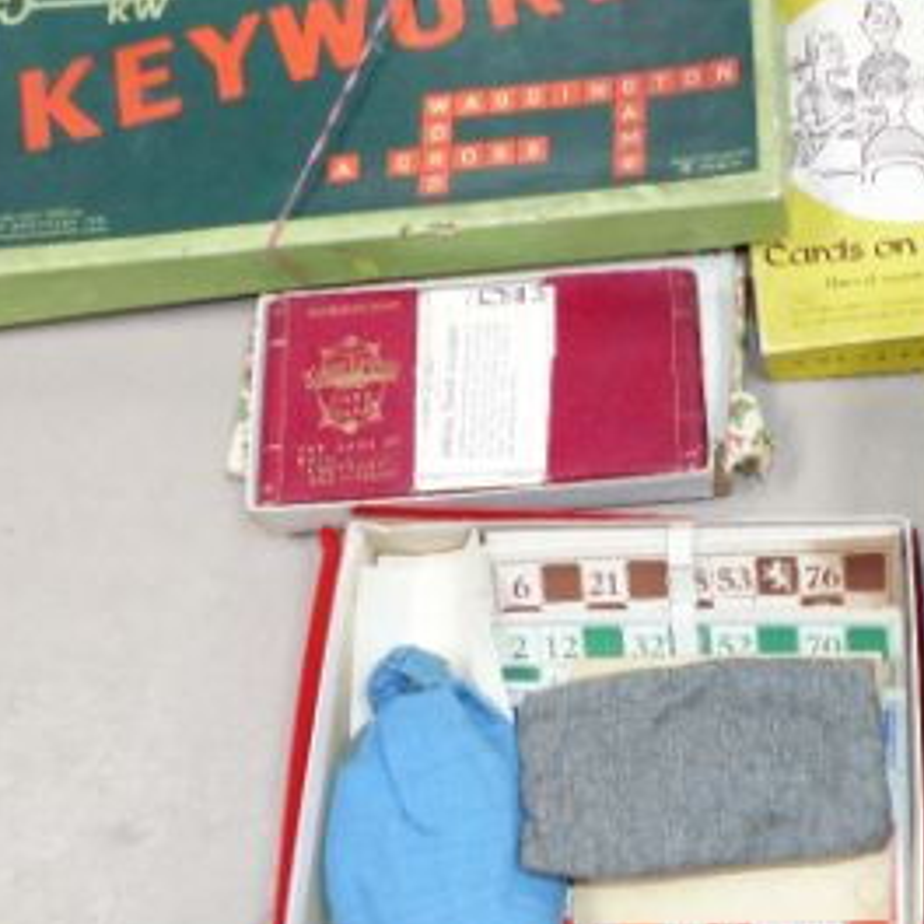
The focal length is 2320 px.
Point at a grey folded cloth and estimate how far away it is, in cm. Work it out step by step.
Location: (701, 768)
Edge pixels: (523, 785), (883, 750)
Apparent size = sqrt((883 - 523)^2 + (785 - 750)^2) = 362 px
True size: about 15.1 cm
Depth = focal length * true size / apparent size = 2320 * 15.1 / 362 = 96.8 cm
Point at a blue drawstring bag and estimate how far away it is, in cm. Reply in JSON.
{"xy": [435, 852], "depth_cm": 94.6}
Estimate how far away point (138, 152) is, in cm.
109.7
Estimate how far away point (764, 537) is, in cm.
99.5
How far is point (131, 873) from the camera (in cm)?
100.0
